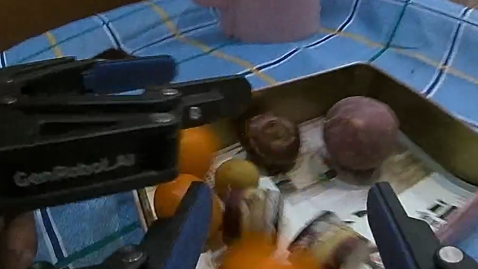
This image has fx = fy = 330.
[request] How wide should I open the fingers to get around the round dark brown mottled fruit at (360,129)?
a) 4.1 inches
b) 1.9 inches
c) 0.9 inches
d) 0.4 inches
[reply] b
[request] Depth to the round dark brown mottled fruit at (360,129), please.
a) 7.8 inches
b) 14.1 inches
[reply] a
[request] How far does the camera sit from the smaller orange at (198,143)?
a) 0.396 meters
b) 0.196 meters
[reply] b
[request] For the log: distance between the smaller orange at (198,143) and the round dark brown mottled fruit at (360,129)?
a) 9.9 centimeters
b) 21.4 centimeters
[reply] a
